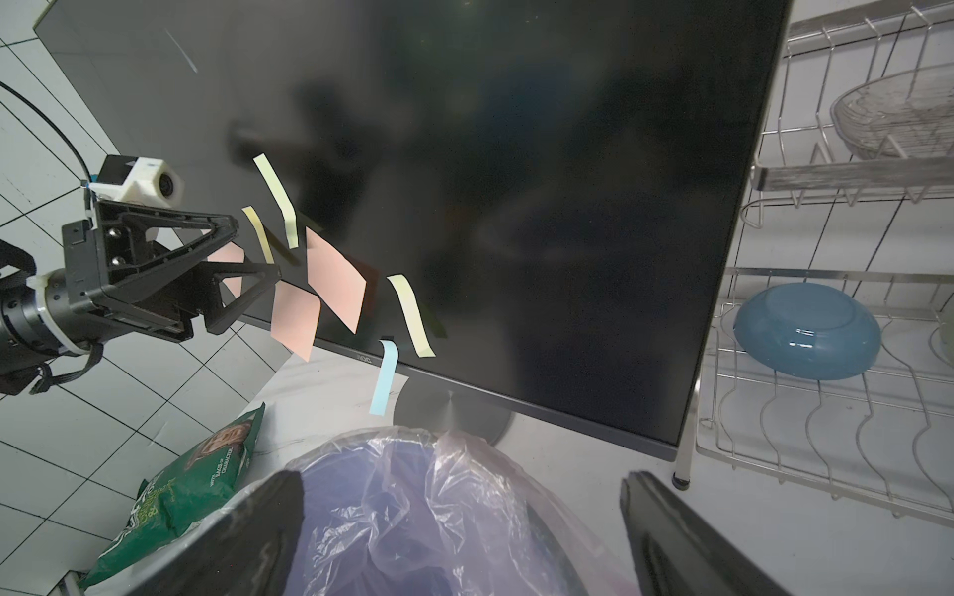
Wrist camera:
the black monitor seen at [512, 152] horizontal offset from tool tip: right: 0.02 meters
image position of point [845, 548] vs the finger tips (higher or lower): lower
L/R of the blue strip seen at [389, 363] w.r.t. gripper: left
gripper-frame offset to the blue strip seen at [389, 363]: left: 0.08 meters / down: 0.12 meters / forward: 0.21 meters
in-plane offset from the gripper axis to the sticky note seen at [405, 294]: left: 0.05 meters / down: 0.03 meters
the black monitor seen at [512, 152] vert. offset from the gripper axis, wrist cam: up: 0.07 meters
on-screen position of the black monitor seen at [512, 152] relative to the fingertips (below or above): above
